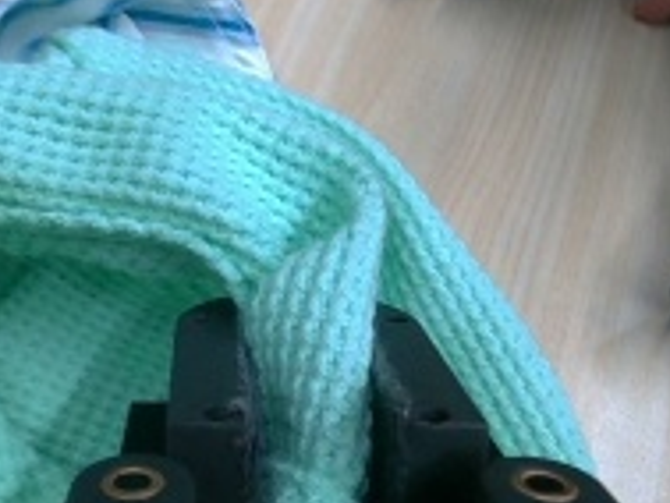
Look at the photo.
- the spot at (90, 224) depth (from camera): 8.9cm.
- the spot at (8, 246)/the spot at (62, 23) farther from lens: The spot at (62, 23).
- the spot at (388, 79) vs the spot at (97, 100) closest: The spot at (97, 100).
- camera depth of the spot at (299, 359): 8.7cm.
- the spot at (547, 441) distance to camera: 9.8cm.
